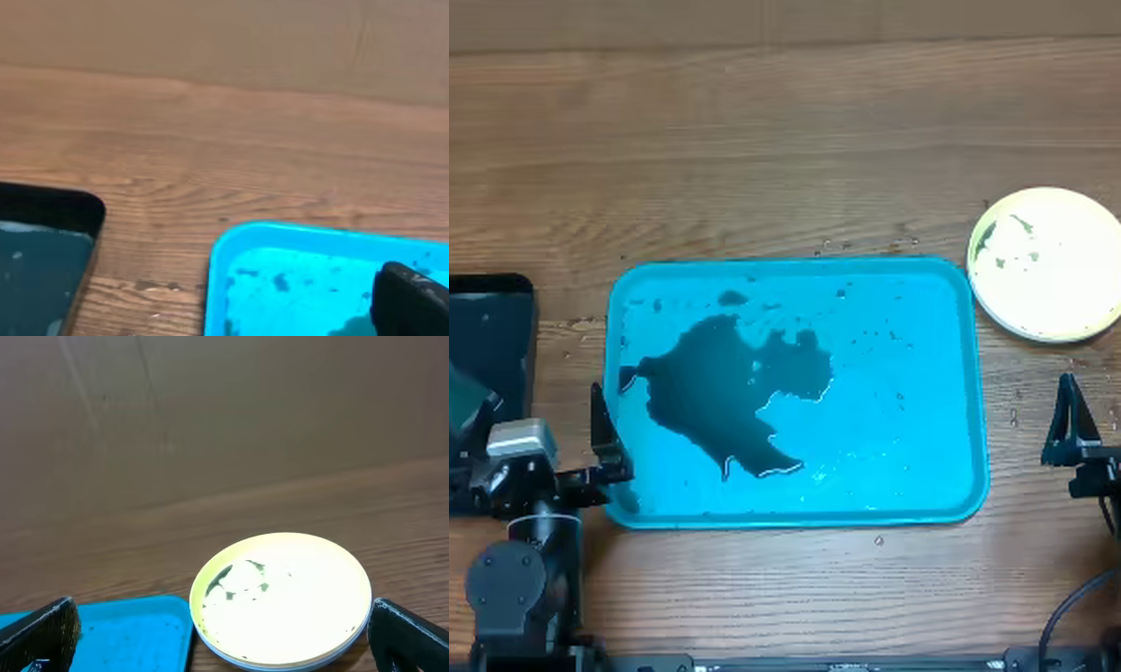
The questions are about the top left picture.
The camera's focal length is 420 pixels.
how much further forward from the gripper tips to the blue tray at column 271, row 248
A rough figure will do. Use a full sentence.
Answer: Along where the gripper points, the separation between its tips and the blue tray at column 271, row 248 is 0.18 m.
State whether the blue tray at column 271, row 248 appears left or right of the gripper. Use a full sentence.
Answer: To center on the blue tray at column 271, row 248, the arm must translate right.
